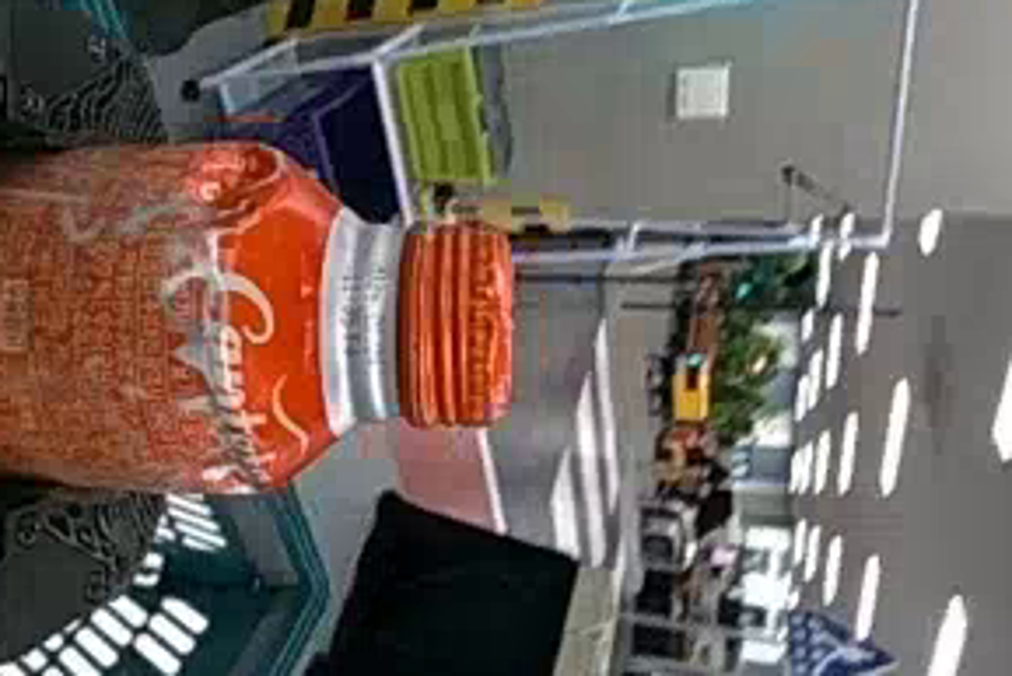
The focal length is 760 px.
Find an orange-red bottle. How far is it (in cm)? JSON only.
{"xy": [117, 316], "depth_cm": 12.5}
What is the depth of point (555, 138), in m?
2.08
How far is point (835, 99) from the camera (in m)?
1.79
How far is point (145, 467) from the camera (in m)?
0.14
